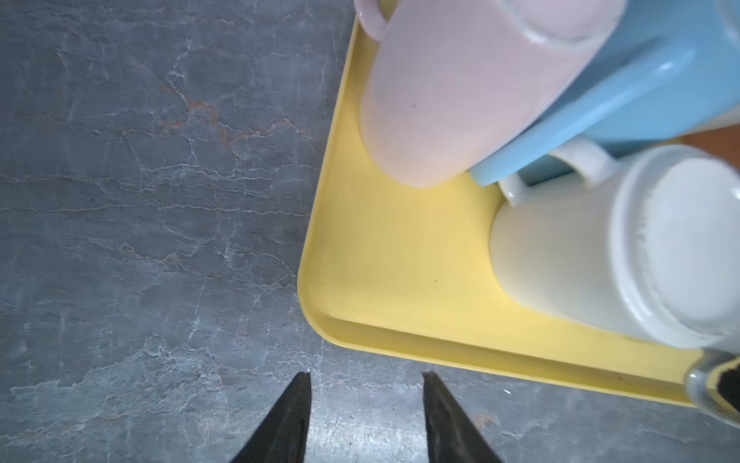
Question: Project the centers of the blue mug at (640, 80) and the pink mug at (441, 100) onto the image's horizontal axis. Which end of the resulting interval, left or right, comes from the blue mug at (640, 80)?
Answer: Right.

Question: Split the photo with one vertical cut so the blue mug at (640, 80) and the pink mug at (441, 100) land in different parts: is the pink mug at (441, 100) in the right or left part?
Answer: Left.

